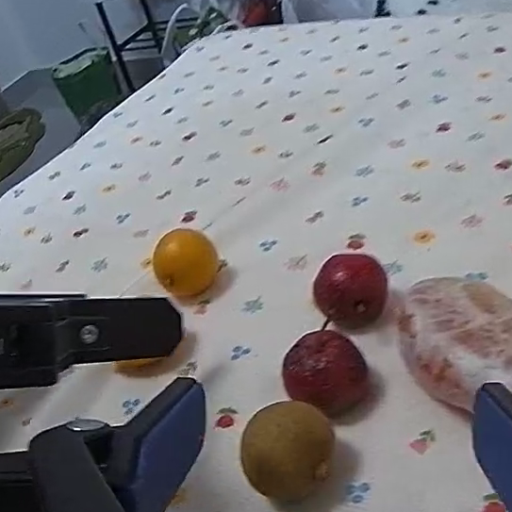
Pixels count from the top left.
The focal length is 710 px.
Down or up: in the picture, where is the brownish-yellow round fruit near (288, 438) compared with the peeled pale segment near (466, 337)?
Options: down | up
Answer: down
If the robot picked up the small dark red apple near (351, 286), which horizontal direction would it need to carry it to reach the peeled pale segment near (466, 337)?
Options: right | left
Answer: right
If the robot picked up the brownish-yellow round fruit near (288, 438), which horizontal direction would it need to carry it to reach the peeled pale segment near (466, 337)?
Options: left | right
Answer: right
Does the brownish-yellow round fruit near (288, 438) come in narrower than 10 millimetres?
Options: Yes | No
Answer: No
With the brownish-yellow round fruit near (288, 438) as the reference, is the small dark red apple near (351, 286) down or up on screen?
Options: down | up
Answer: up
